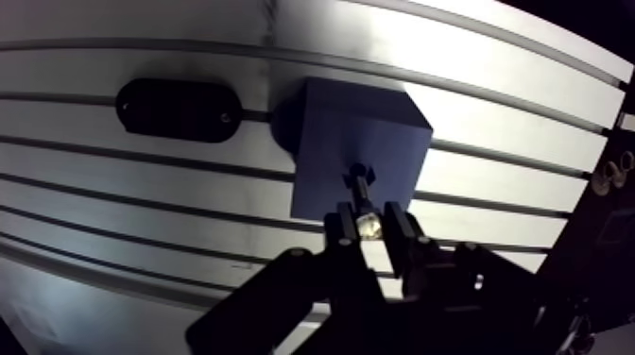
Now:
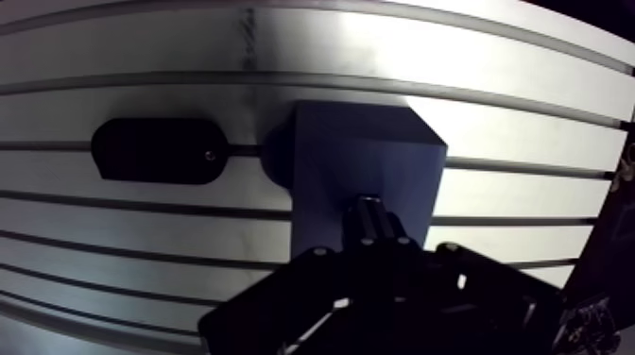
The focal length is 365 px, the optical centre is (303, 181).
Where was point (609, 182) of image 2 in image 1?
[586, 182]
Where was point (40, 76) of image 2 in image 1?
[70, 34]
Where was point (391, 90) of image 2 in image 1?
[391, 75]
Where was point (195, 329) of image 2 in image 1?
[192, 278]
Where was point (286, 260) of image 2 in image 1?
[286, 217]
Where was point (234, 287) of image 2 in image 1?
[234, 239]
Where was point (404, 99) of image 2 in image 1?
[402, 85]
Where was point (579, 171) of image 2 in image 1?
[558, 168]
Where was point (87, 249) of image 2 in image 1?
[99, 197]
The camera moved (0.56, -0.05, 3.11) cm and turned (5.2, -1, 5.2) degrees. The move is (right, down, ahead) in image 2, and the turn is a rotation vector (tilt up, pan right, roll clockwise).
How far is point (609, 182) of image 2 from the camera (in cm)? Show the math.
In image 1: (586, 182)
Lens distortion: too large to triangulate
Depth ≈ 25.2 cm
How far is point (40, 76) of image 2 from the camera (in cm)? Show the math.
In image 1: (70, 34)
Lens distortion: too large to triangulate
Depth ≈ 21.3 cm
